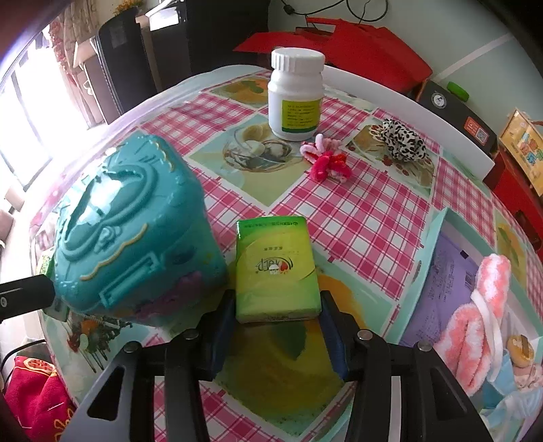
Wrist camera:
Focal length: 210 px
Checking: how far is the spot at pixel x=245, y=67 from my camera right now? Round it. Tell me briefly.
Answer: Somewhere near 36 cm.
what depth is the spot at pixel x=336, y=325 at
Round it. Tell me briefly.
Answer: Roughly 8 cm.
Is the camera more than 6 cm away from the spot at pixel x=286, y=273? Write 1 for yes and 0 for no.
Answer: 1
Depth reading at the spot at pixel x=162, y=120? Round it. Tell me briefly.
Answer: Around 23 cm.
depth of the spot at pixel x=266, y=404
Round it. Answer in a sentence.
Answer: The depth is 10 cm.
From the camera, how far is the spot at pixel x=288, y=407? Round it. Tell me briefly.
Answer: Close to 10 cm.
